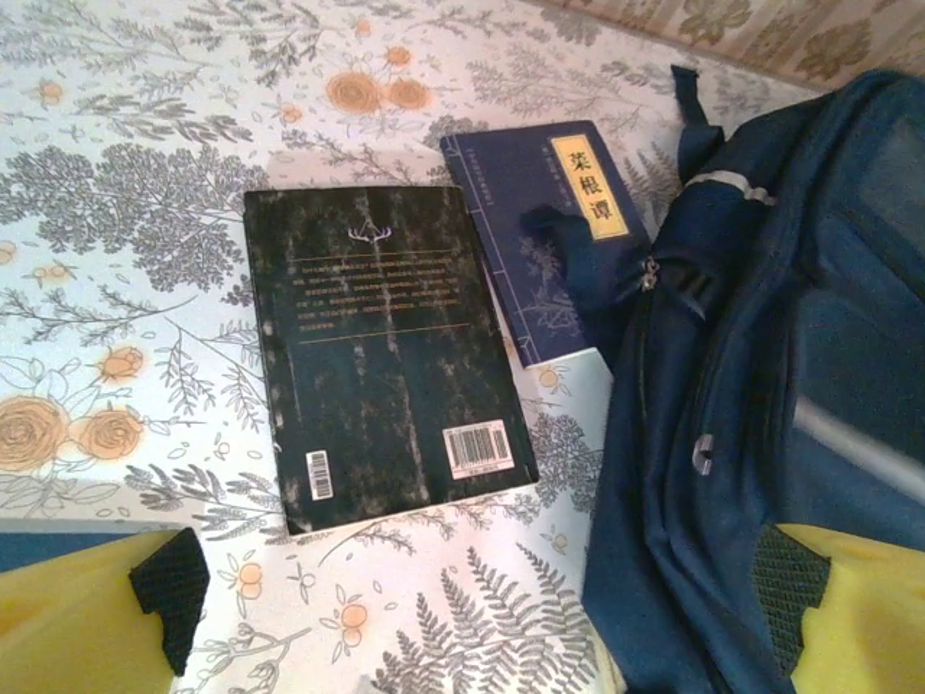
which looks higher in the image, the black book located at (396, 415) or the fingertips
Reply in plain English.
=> The black book located at (396, 415) is higher in the image.
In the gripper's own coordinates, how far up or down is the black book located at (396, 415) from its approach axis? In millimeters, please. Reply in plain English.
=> The gripper's vertical error to the black book located at (396, 415), expressed in its own frame, is 104 millimeters down.
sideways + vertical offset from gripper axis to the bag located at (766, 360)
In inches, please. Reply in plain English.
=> The alignment correction needed for the bag located at (766, 360) in gripper coordinates is 6 inches to the right and 2 inches down.
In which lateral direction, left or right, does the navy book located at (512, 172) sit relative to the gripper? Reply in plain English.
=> For alignment with the navy book located at (512, 172), the direction of travel is right.
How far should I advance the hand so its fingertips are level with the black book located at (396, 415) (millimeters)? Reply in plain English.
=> The forward offset of the black book located at (396, 415) from the gripper's fingertips along the approach axis is 204 millimeters.
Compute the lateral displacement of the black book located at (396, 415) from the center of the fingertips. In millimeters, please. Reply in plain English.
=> Taken left-right from the claw, the black book located at (396, 415) is located 43 millimeters to the left.
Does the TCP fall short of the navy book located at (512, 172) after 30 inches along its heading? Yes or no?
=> No.
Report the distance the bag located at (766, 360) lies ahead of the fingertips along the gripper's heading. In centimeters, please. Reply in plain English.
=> The along-axis distance from the fingertips to the bag located at (766, 360) works out to 18 centimeters.
